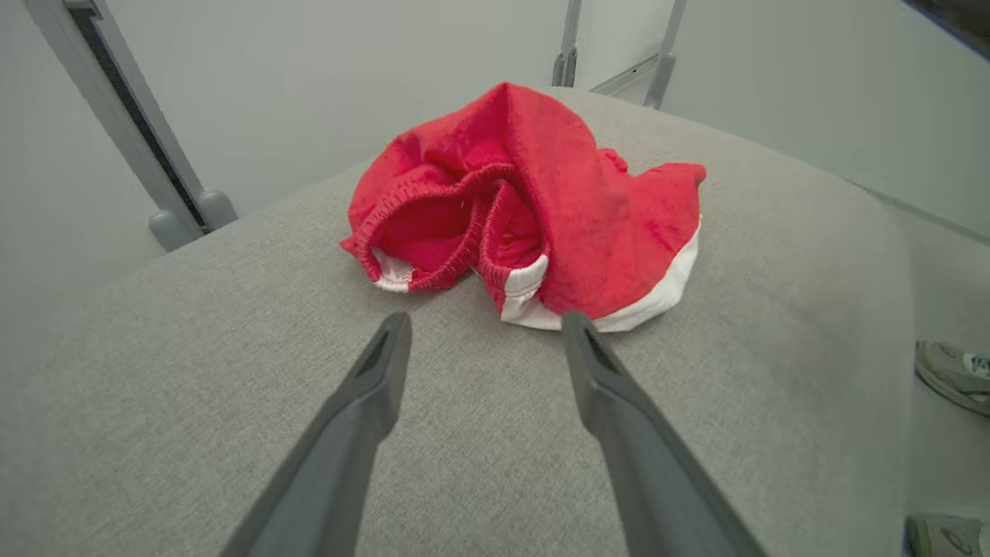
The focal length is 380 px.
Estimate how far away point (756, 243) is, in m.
0.29
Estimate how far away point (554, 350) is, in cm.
21.4
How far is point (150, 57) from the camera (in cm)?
41.9
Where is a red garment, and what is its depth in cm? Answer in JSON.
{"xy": [542, 210], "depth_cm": 18.9}
